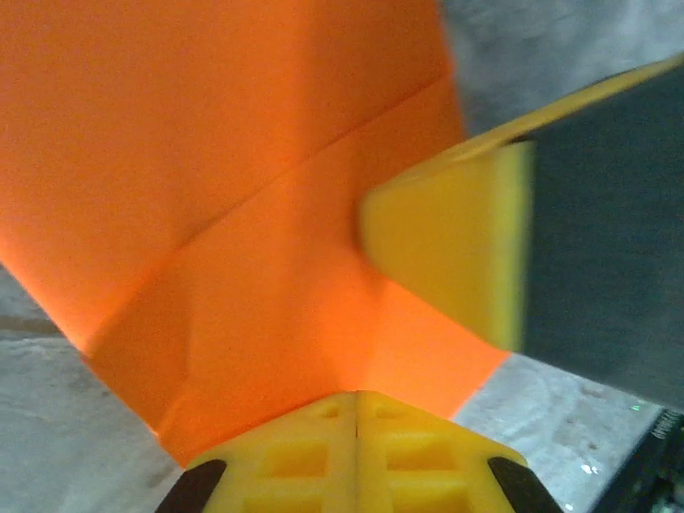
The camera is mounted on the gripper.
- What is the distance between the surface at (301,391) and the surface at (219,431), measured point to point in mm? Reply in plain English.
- The distance from the surface at (301,391) to the surface at (219,431) is 20 millimeters.
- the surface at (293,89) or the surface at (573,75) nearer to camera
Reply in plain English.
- Checking the surface at (293,89) against the surface at (573,75), the one with less depth is the surface at (293,89).
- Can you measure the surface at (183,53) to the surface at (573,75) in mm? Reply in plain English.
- The surface at (573,75) lies at a distance from the surface at (183,53) of about 123 millimeters.
